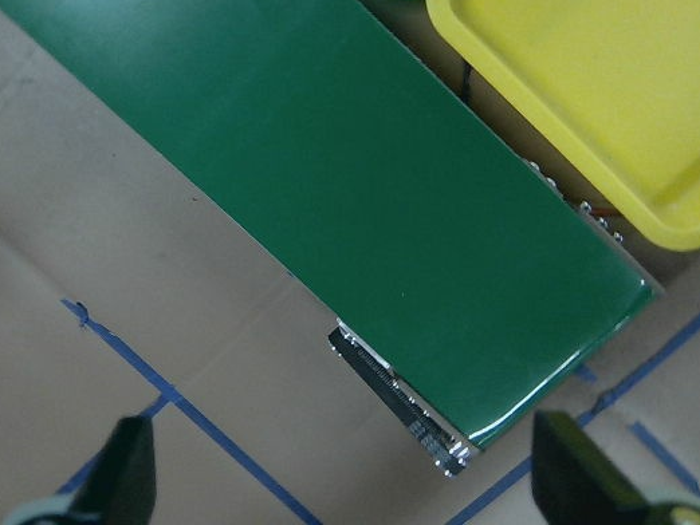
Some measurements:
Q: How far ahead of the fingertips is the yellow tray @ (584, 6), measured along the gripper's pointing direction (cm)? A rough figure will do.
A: 27 cm.
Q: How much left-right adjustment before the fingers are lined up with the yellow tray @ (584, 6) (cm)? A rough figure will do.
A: 18 cm right.
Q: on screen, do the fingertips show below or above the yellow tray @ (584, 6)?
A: Below.
